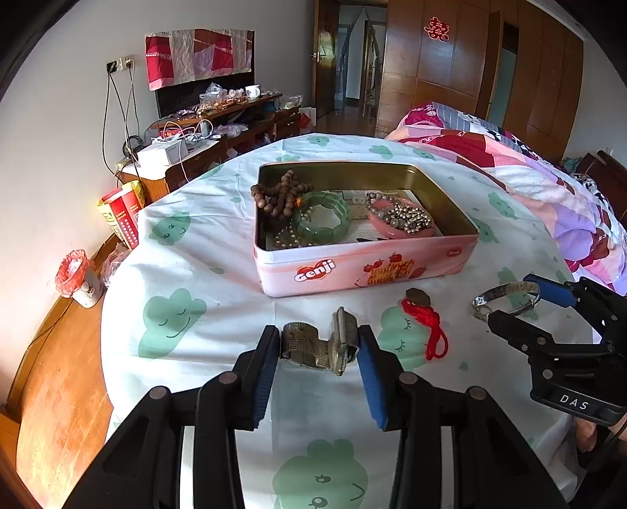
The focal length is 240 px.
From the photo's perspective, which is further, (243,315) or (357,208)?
(357,208)

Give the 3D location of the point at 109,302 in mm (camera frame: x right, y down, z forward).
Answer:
(-199, 32, 168)

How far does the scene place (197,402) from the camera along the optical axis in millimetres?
60

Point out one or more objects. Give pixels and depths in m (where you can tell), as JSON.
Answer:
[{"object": "mesh-band watch", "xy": [318, 349]}, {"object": "tin", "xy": [365, 270], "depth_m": 0.183}]

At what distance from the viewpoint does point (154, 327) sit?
0.143 m

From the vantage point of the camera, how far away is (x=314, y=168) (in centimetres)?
26.7

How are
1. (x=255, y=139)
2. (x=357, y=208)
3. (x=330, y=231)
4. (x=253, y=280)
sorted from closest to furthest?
1. (x=253, y=280)
2. (x=330, y=231)
3. (x=357, y=208)
4. (x=255, y=139)

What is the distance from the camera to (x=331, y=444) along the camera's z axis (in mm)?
108

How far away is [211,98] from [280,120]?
62.4 cm

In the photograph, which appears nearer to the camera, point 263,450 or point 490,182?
point 263,450

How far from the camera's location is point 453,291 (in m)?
0.196

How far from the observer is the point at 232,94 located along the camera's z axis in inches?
43.25

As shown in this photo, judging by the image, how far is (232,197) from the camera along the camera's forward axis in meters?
0.276

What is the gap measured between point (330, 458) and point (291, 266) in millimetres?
125

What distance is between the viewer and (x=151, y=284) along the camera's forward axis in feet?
0.550

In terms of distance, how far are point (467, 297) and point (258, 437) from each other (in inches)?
8.00

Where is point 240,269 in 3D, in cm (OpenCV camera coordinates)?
(-6.6, 0.0, 20.2)

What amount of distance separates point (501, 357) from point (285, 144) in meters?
0.439
